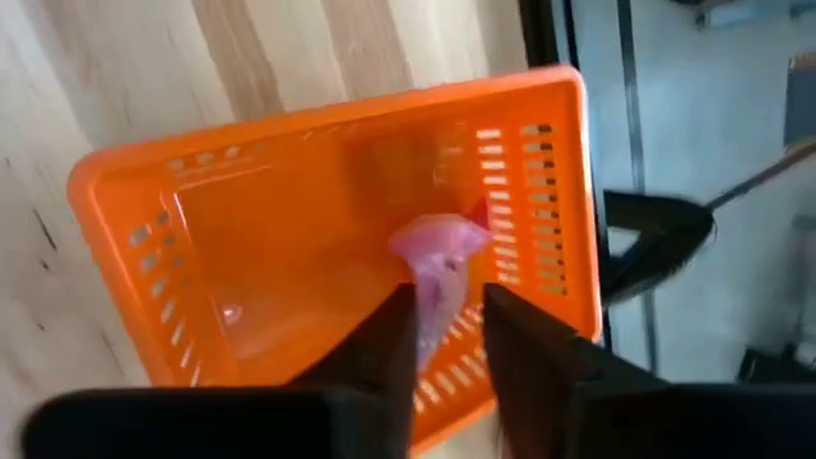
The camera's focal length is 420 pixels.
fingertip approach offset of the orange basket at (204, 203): 4.3 cm
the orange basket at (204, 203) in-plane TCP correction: 8.5 cm to the left; 1.4 cm up
